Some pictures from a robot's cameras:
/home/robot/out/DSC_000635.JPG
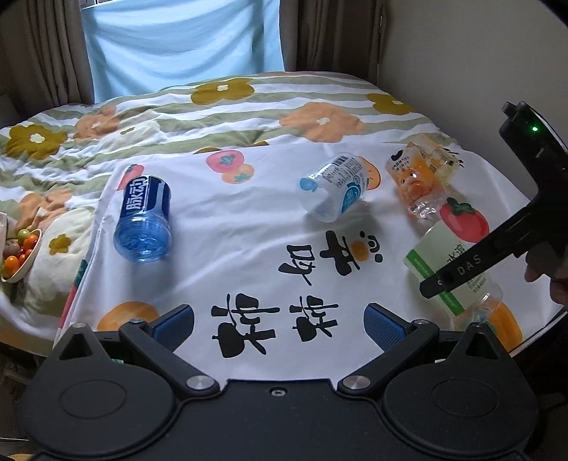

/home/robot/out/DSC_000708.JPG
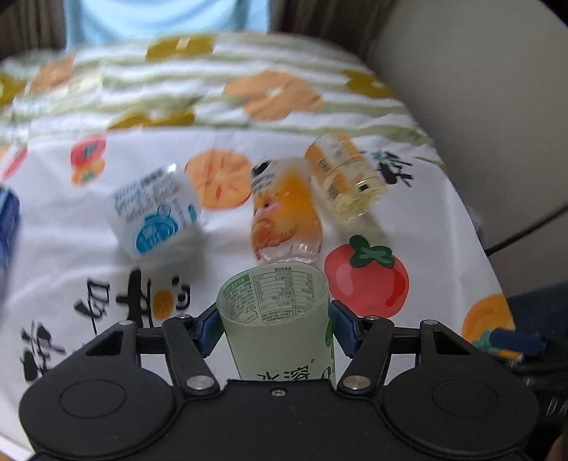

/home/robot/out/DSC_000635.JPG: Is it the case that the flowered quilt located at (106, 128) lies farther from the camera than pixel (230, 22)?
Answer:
no
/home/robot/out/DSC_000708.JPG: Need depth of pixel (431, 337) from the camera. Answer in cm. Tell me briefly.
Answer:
It's 8.1cm away.
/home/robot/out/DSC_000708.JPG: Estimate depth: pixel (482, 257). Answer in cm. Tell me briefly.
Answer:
24.0cm or so.
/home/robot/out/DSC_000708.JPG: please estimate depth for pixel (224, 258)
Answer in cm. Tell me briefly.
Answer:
I'd estimate 23.5cm.
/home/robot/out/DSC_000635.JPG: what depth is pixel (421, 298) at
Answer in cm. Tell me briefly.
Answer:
Depth: 25.1cm.
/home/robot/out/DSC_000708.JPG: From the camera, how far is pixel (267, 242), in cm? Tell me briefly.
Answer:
Somewhere near 19.8cm.
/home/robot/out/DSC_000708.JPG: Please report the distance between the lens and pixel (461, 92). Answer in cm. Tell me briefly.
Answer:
I'd estimate 61.7cm.
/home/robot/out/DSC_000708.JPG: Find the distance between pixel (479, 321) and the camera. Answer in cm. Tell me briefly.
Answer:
I'd estimate 22.1cm.
